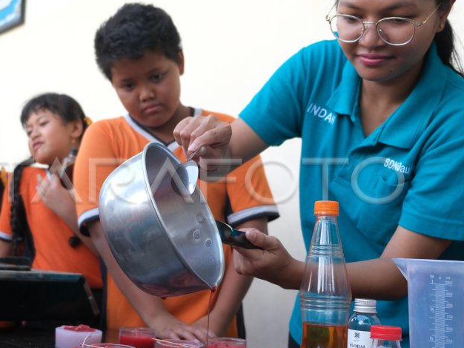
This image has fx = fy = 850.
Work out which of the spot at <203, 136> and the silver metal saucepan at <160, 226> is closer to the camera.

silver metal saucepan at <160, 226>

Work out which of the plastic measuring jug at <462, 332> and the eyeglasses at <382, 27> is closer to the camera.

plastic measuring jug

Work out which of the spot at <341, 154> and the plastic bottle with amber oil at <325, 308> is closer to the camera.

plastic bottle with amber oil at <325, 308>

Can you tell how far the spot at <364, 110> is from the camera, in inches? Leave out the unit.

52.7

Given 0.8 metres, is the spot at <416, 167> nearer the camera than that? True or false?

False.

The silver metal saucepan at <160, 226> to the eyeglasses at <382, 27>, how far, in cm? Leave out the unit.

44.8

